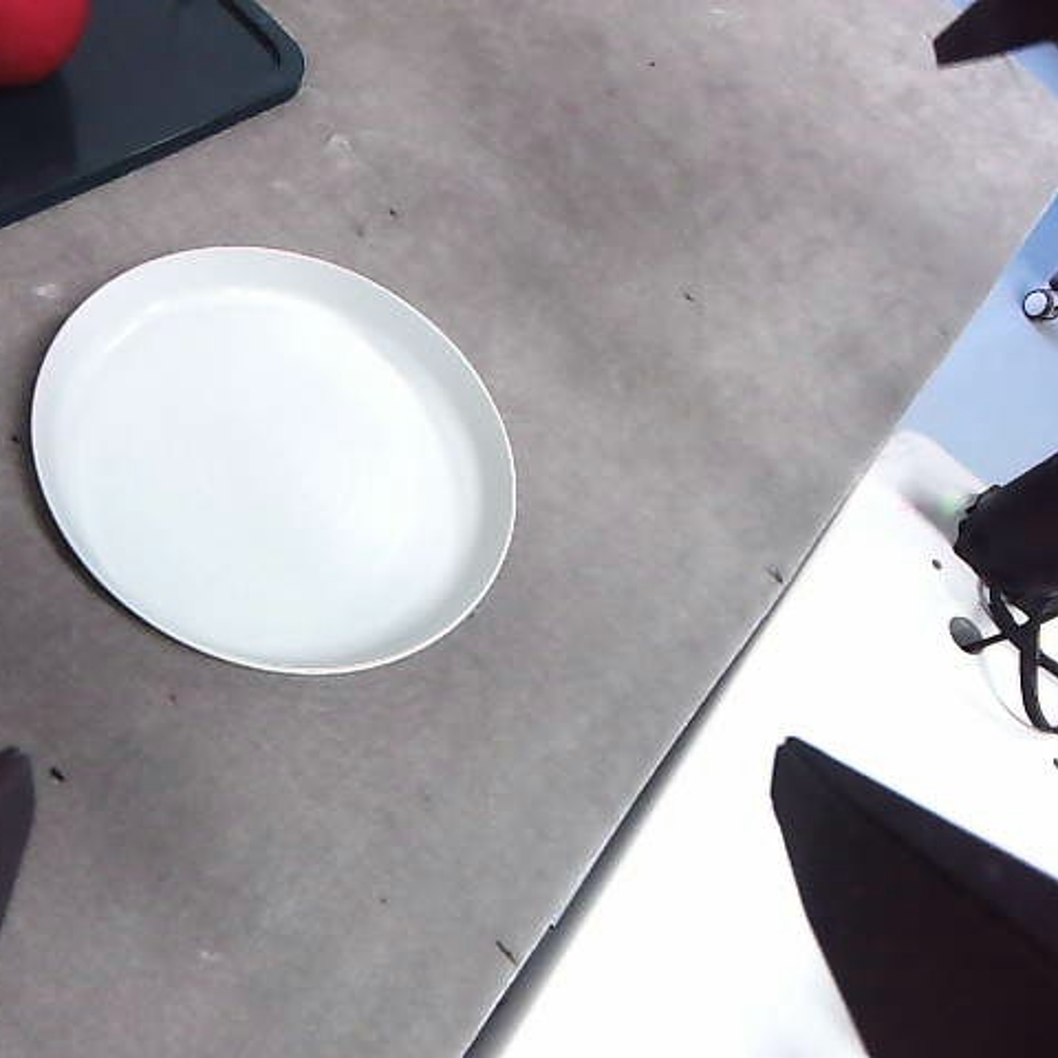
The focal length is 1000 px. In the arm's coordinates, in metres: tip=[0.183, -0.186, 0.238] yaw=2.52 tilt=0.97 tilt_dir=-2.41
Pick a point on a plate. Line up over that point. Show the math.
Plate: at (274, 457)
Spot straight below the gripper: (196, 1016)
Offset right in the image ≈ 0.006 m
Offset up in the image ≈ 0.198 m
Image right, in the arm's axes = (cos(yaw), sin(yaw)) = (cos(2.52), sin(2.52)) = (-0.813, 0.582)
Image up, in the arm's axes = (-sin(yaw), cos(yaw)) = (-0.582, -0.813)
Move = offset right × image right + offset up × image up = 0.006 × (-0.813, 0.582) + 0.198 × (-0.582, -0.813) = (-0.120, -0.157) m
Target = tip + move = (0.183, -0.186) + (-0.120, -0.157) = (0.063, -0.343) m
Distance to move = √((-0.120)² + (-0.157)²) = 0.198 m
Lined up before moving (within 0.02 m)? 0.198 ≥ 0.02, so no
